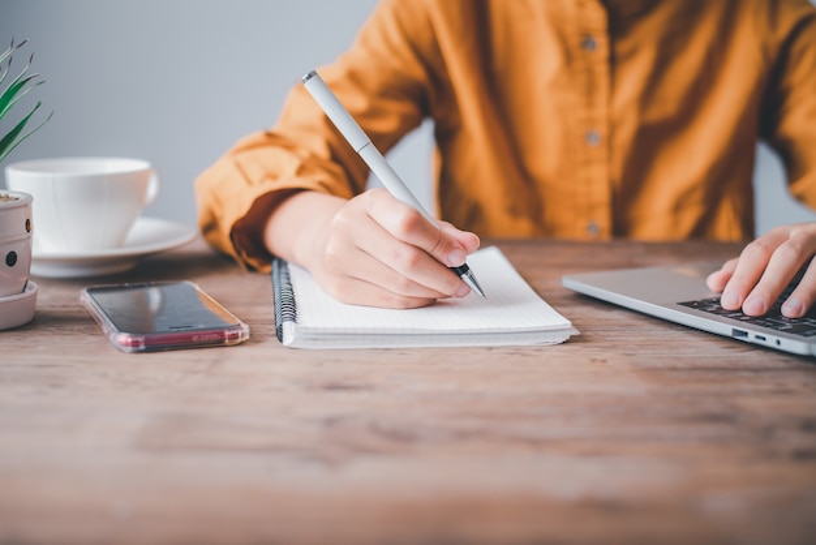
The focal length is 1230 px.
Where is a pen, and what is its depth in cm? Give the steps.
Location: (373, 157)
Endpoints: (305, 76), (482, 295)
Apparent span = √((482 − 305)² + (295 − 76)²) = 282 px
Physical span ≈ 15.7 cm
Depth = focal length × physical span / apparent span = 1230 × 15.7 / 282 = 68.5 cm
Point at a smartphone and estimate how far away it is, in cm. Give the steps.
Location: (162, 317)
Endpoints: (82, 303), (248, 329)
Apparent span = √((248 − 82)² + (329 − 303)²) = 168 px
Physical span ≈ 8.8 cm
Depth = focal length × physical span / apparent span = 1230 × 8.8 / 168 = 64.4 cm
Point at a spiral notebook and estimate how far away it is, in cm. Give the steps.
Location: (424, 322)
Endpoints: (275, 314), (567, 320)
Apparent span = √((567 − 275)² + (320 − 314)²) = 292 px
Physical span ≈ 15.3 cm
Depth = focal length × physical span / apparent span = 1230 × 15.3 / 292 = 64.4 cm
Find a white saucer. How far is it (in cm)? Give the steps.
Location: (116, 257)
Endpoints: (31, 274), (194, 230)
Apparent span = √((194 − 31)² + (274 − 230)²) = 169 px
Physical span ≈ 10.7 cm
Depth = focal length × physical span / apparent span = 1230 × 10.7 / 169 = 77.9 cm
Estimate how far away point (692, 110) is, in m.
1.006
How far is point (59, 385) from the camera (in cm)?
57.3
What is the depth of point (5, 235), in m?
0.642
